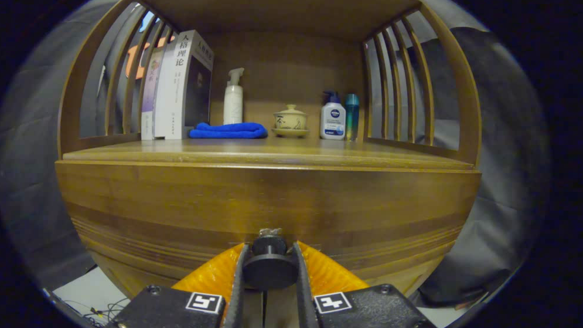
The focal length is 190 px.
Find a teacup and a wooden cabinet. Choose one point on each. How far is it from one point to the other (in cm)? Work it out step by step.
Teacup: at (290, 118), depth ~ 48.7 cm
Wooden cabinet: at (268, 203), depth ~ 14.0 cm
Difference in the image plane ~ 19.5 cm
Depth difference = 48.7 - 14.0 = 34.7 cm
Total distance = sqrt(difference in the image plane**2 + depth difference**2) = sqrt(19.5**2 + 34.7**2) = 39.8 cm
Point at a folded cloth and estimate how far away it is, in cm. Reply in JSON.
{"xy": [228, 130], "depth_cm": 43.7}
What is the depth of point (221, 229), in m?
0.14
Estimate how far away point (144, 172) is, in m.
0.13
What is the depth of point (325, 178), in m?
0.14
